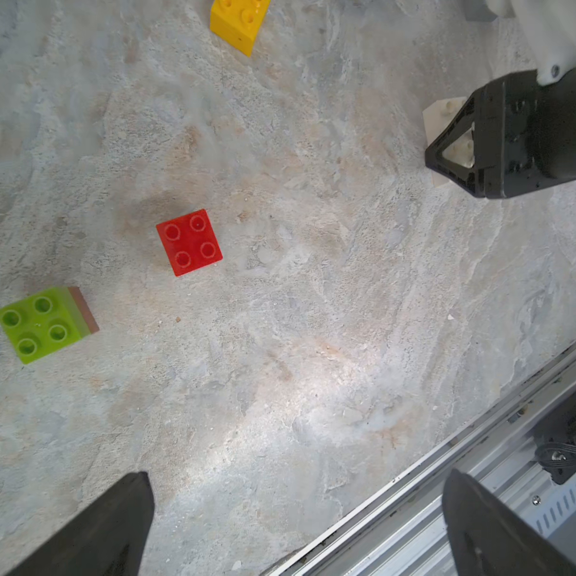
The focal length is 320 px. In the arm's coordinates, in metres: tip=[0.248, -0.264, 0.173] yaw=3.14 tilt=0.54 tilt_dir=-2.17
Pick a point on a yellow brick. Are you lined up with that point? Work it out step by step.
Yellow brick: at (240, 29)
Where the gripper would land: (232, 368)
Offset right in the picture ≈ 0.005 m
Offset up in the picture ≈ 0.219 m
Picture right, in the arm's axes = (cos(yaw), sin(yaw)) = (cos(3.14), sin(3.14)) = (-1.000, 0.002)
Picture up, in the arm's axes = (-sin(yaw), cos(yaw)) = (-0.002, -1.000)
Move = offset right * picture right + offset up * picture up = 0.005 * (-1.000, 0.002) + 0.219 * (-0.002, -1.000) = (-0.005, -0.219) m
Goal = tip + move = (0.248, -0.264) + (-0.005, -0.219) = (0.243, -0.483) m
Length of the move = sqrt((-0.005)^2 + (-0.219)^2) = 0.219 m
Lined up (within 0.02 m)? 0.219 >= 0.02, so no
